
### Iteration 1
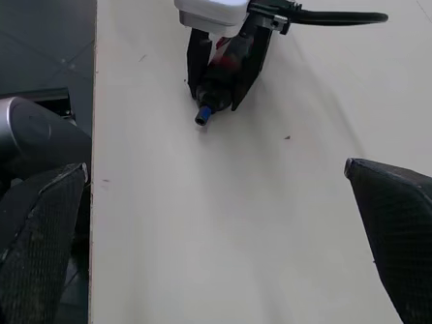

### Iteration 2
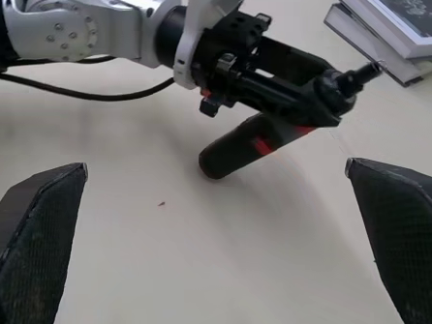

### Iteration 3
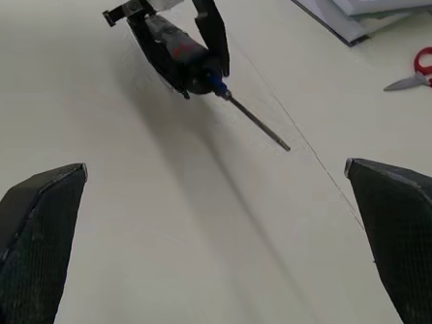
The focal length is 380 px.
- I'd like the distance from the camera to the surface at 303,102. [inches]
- Depth: 16.4 inches.
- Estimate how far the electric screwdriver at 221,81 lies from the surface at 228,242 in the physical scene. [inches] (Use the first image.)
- 4.9 inches
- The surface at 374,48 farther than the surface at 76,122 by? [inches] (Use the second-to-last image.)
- 8.2 inches.
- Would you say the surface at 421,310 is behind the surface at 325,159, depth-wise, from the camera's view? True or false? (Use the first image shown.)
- false
